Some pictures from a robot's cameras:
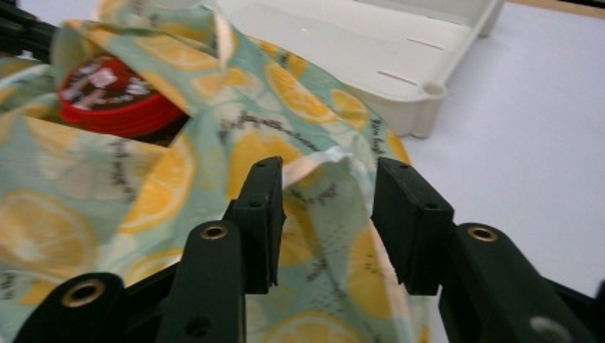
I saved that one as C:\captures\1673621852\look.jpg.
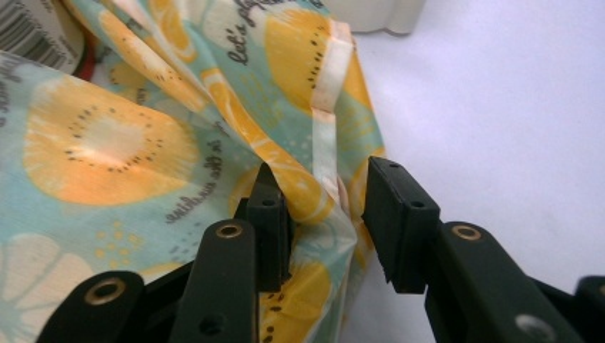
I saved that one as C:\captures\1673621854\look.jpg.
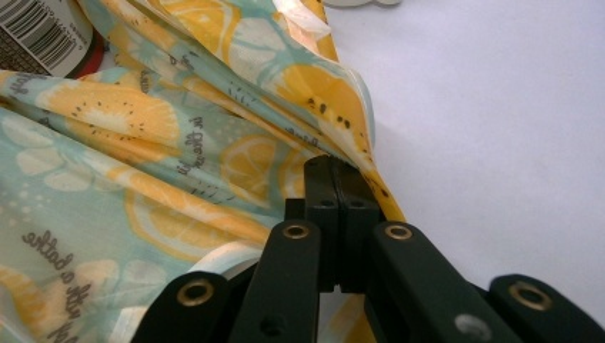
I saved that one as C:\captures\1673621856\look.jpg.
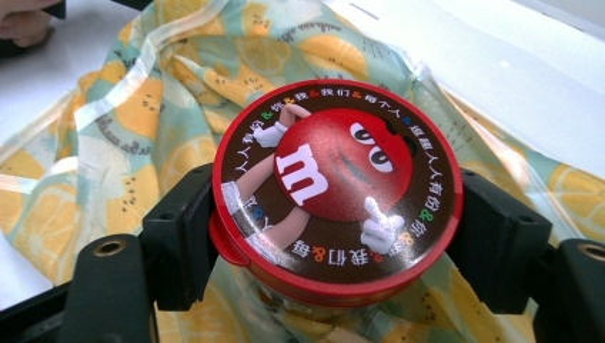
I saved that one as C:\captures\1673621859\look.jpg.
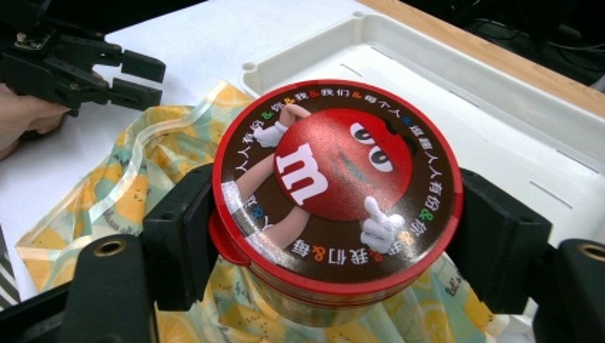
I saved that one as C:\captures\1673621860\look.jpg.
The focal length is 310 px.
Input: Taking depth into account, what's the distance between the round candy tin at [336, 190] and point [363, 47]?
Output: approximately 35.6 cm
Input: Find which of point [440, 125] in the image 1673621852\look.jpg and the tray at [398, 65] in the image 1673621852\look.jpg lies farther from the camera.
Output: the tray at [398, 65] in the image 1673621852\look.jpg
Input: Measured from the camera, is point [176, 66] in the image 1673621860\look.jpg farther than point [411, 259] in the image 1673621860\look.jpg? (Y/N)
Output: Y
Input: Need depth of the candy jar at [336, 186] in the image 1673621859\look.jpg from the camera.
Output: approximately 7.8 cm
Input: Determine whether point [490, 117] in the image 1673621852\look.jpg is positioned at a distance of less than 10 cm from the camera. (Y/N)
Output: N
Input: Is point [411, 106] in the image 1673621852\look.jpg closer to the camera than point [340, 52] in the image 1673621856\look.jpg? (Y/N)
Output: N
